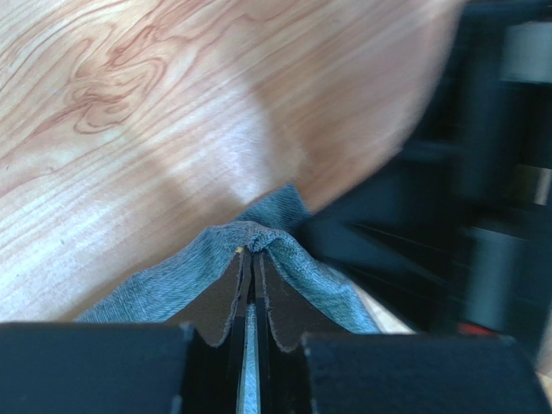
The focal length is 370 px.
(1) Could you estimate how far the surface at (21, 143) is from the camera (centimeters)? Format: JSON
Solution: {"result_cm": 14.6}
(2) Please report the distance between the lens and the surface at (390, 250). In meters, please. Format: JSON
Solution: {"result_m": 0.135}
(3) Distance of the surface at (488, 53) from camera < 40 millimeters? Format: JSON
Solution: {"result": false}
